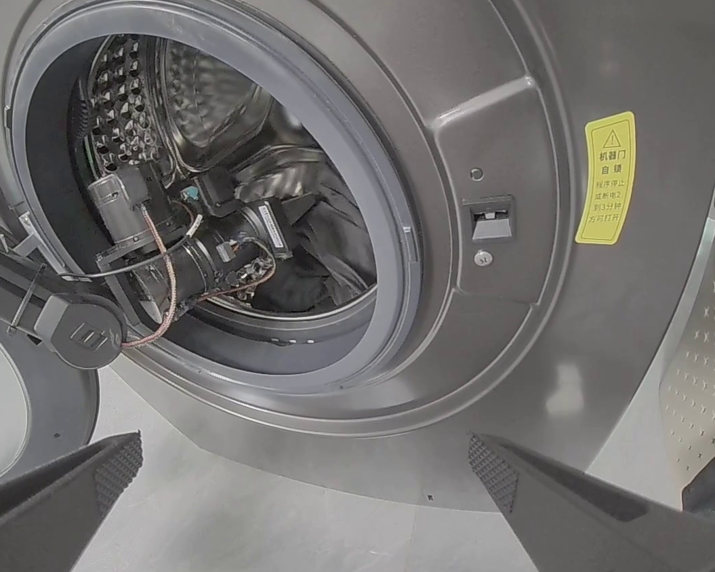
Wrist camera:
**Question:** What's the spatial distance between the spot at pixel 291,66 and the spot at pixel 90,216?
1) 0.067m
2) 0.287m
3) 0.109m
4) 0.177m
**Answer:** 2

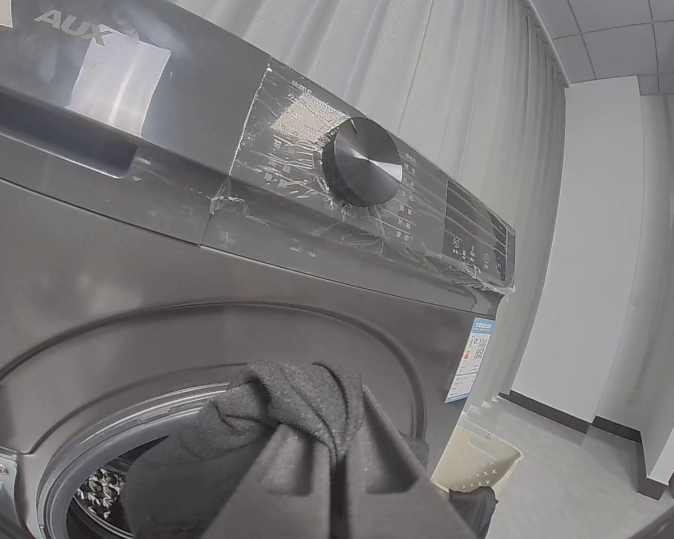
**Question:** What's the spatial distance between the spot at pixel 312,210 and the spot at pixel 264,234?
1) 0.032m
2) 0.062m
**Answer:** 1

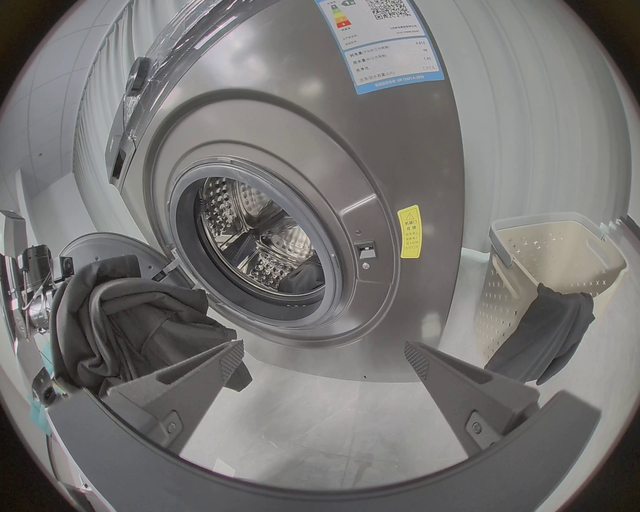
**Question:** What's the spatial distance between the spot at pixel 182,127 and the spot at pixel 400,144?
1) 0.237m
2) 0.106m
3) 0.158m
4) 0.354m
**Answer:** 1

